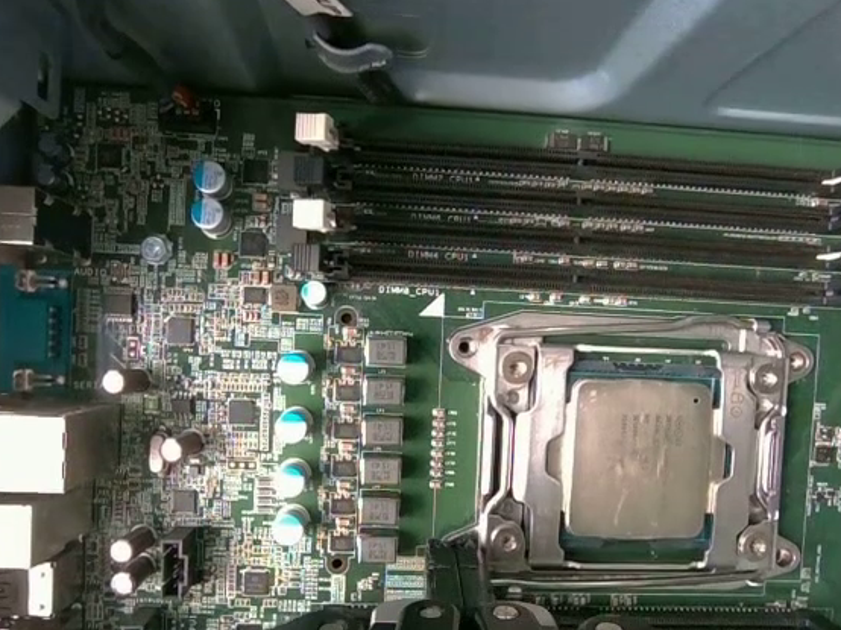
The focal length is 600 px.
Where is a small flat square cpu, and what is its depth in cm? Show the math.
Position in the image: (642, 459)
Edges: (636, 378), (636, 539)
Span in pixels = 539 - 378 = 161 px
Real span ≈ 4.4 cm
Distance from the camera = focal length × real span / span in pixels = 600 × 4.4 / 161 = 16.4 cm
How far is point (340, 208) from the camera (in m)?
0.155
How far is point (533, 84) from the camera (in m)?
0.157
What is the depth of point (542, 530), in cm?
16.1
